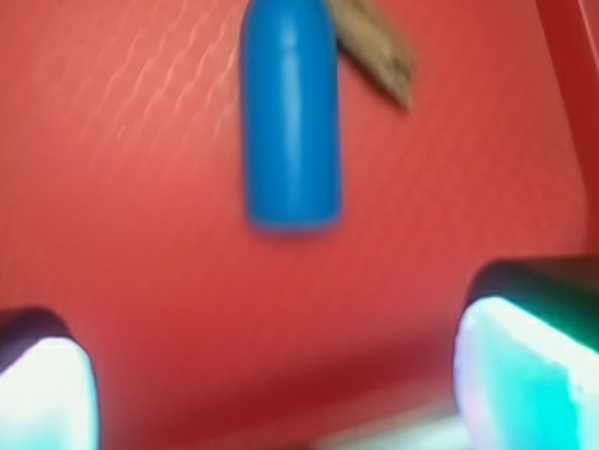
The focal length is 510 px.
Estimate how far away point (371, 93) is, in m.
0.193
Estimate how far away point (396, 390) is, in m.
0.182
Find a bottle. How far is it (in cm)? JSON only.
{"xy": [291, 127], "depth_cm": 16.0}
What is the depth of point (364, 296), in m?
0.191
